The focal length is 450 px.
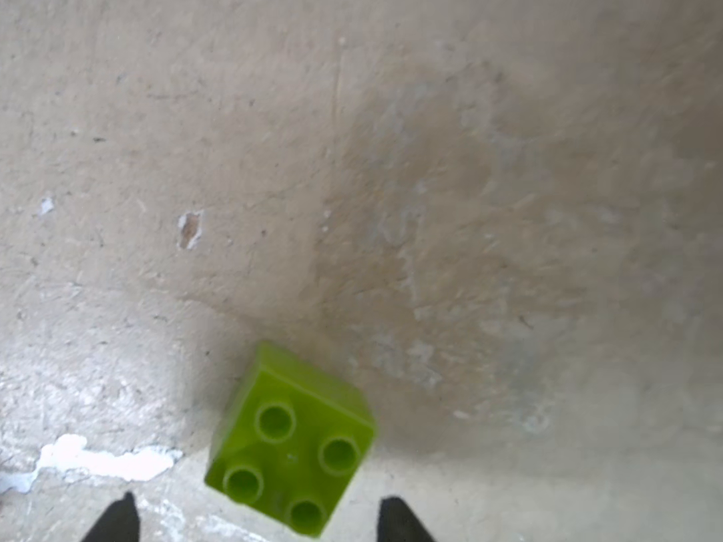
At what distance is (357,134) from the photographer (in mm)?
116

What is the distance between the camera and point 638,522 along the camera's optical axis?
151 millimetres

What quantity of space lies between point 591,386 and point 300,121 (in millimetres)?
102

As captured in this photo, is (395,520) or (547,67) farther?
(547,67)

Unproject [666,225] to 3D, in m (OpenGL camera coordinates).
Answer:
(0.074, 0.011, -0.137)

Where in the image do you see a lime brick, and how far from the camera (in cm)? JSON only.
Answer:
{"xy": [290, 442], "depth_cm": 9.0}

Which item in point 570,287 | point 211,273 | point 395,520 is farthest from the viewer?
point 570,287

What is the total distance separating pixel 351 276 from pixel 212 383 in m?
0.047

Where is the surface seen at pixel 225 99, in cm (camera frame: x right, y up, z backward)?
(-3.4, 4.0, -10.8)

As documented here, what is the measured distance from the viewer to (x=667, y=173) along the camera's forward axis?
0.134m

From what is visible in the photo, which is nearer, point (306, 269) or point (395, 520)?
point (395, 520)

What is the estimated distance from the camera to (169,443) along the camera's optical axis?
119 millimetres

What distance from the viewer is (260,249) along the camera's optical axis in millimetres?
116

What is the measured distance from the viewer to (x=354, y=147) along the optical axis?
0.116 meters

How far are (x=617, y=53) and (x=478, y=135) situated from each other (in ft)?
0.118

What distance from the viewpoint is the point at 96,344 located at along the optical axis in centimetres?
11.0

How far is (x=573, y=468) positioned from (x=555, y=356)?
0.104 ft

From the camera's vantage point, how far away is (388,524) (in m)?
0.093
